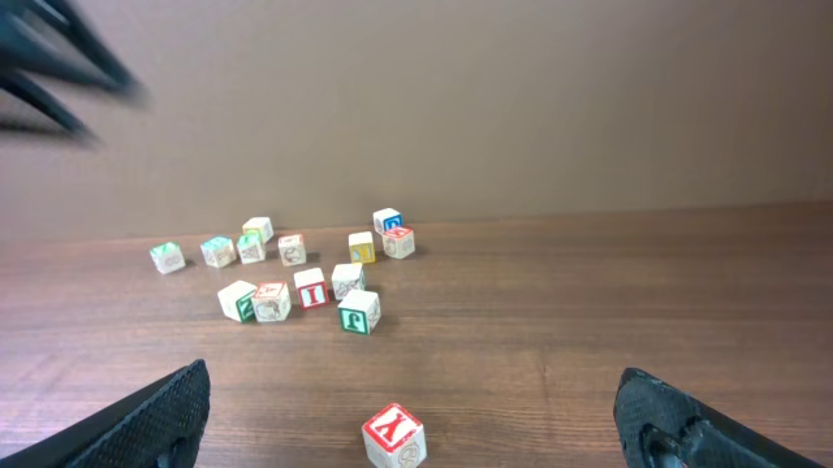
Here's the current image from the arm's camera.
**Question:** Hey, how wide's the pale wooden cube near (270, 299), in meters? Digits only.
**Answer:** 0.036

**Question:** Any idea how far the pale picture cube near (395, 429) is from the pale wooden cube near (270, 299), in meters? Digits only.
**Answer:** 0.221

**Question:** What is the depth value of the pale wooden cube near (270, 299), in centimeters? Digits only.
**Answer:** 43.5

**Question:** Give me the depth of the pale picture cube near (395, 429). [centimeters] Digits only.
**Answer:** 27.1

